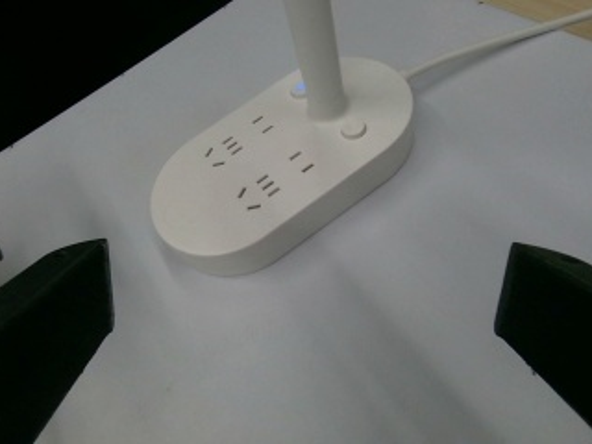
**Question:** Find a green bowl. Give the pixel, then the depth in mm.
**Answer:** I can't answer that: there isn't a green bowl in the photo.

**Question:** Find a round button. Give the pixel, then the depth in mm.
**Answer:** x=352, y=130, 242 mm

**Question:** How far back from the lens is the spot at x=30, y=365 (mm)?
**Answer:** 62 mm or so.

